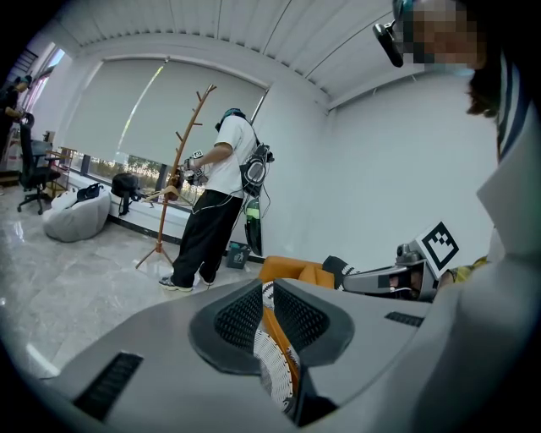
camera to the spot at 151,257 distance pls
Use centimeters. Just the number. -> 99
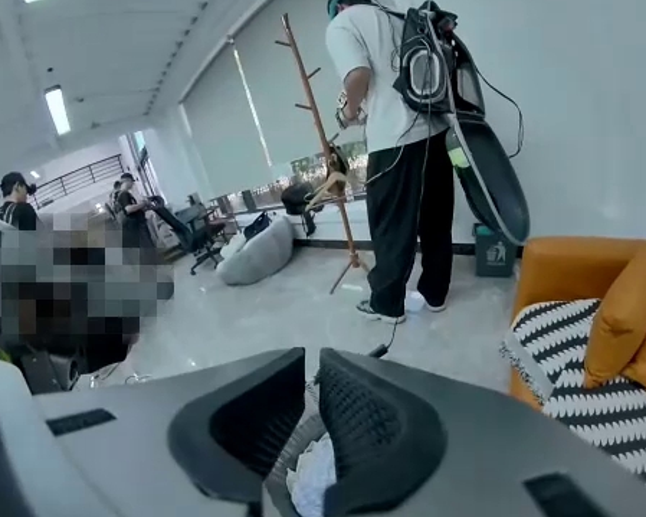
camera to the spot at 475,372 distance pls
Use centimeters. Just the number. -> 72
